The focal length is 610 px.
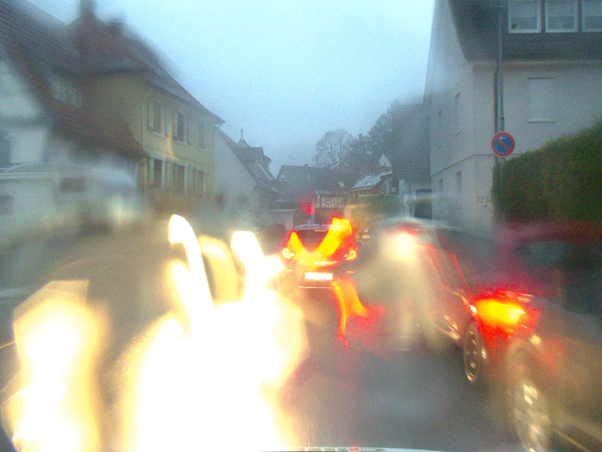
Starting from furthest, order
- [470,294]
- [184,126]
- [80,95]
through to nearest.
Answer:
[184,126]
[80,95]
[470,294]

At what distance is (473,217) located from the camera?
67.1ft

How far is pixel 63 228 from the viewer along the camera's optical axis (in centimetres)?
1600

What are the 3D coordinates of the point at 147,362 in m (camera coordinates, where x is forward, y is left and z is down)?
(6.79, 1.71, 1.45)

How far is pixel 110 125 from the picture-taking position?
2738 centimetres

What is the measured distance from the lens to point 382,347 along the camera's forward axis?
7687 millimetres

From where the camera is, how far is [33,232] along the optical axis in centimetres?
1592

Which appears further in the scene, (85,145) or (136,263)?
(85,145)

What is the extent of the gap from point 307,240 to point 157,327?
3763 millimetres

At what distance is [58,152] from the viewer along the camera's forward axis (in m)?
22.3

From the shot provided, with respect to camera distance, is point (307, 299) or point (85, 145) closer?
point (307, 299)

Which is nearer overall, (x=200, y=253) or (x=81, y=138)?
(x=200, y=253)

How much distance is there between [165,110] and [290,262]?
870 inches

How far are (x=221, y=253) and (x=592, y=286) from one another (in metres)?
10.5

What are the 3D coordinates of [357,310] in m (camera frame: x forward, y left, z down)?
(11.38, -1.06, 1.51)

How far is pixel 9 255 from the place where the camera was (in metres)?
16.0

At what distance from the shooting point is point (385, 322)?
31.7 ft

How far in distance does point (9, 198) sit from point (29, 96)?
7.08m

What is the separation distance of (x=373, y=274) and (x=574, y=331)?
801cm

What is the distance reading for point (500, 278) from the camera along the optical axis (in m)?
5.58

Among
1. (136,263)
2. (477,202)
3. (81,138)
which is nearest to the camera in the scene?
(136,263)

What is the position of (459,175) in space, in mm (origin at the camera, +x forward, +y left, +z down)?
(22611, -5934, -1784)

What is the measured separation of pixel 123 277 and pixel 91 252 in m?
1.05
